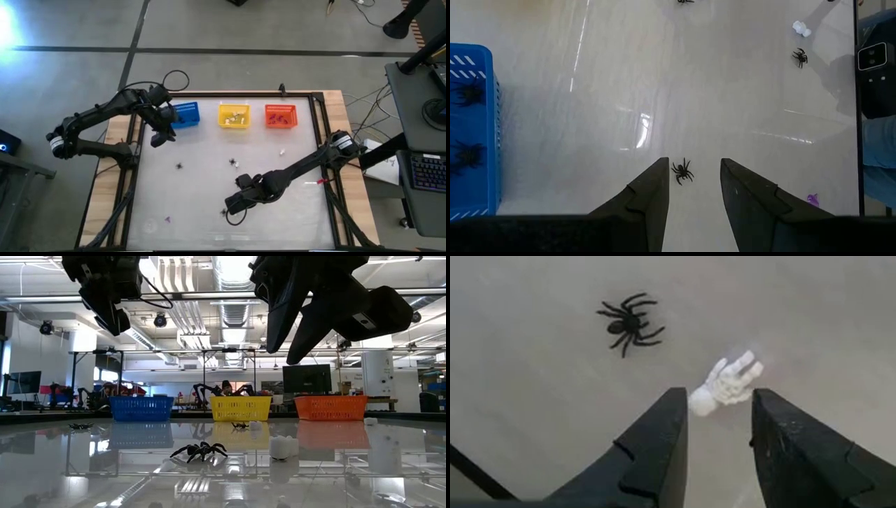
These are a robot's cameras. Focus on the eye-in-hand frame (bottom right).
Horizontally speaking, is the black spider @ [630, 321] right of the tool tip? No.
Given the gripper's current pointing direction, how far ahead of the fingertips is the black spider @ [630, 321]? 3.5 in.
